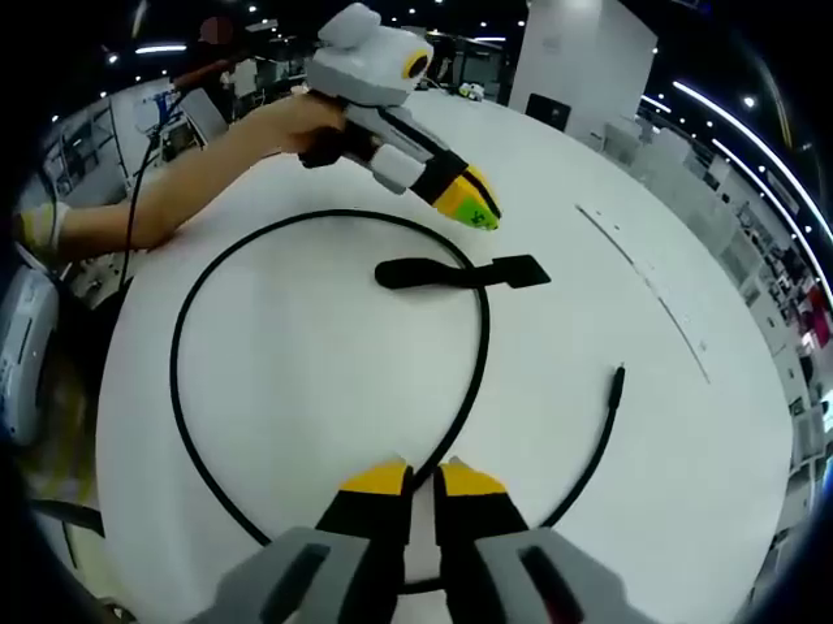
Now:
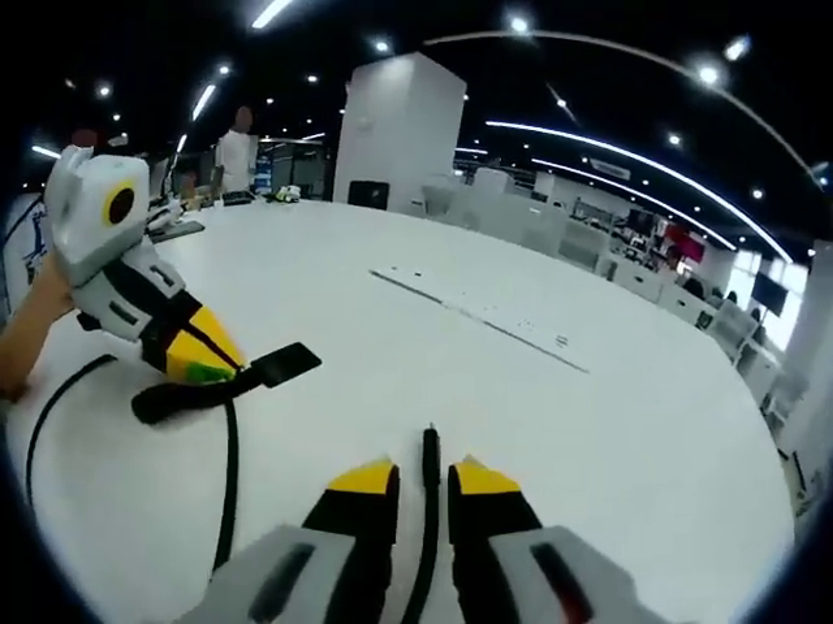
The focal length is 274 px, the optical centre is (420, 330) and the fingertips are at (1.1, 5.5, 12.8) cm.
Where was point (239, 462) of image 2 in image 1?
[488, 348]
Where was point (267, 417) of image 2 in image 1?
[510, 315]
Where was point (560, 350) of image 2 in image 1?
[700, 353]
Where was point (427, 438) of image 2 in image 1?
[618, 373]
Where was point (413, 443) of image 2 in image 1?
[606, 374]
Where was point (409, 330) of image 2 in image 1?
[611, 281]
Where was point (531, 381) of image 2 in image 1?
[678, 367]
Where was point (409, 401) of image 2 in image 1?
[608, 341]
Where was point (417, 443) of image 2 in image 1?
[609, 374]
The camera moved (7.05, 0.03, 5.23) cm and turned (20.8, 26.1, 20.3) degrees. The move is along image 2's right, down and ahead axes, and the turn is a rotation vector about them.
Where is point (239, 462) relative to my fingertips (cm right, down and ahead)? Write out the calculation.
Same point in image 1: (488, 348)
Lens distortion: too large to triangulate
Depth by eye ≈ 10.4 cm
Right of the camera ≈ -9.1 cm
Down from the camera ≈ 6.6 cm
Offset = (right, down, depth) - fingertips = (-9.1, 6.6, 10.4) - (1.1, 5.5, 12.8) = (-10.2, 1.1, -2.4) cm
Is that point where the fingertips would close? no
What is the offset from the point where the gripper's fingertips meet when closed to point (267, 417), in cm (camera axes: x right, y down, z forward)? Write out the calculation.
Same point in image 1: (510, 315)
Lens distortion: too large to triangulate
Depth by eye ≈ 13.4 cm
Right of the camera ≈ -8.8 cm
Down from the camera ≈ 5.0 cm
Offset = (right, down, depth) - fingertips = (-8.8, 5.0, 13.4) - (1.1, 5.5, 12.8) = (-9.9, -0.5, 0.6) cm
Is that point where the fingertips would close? no
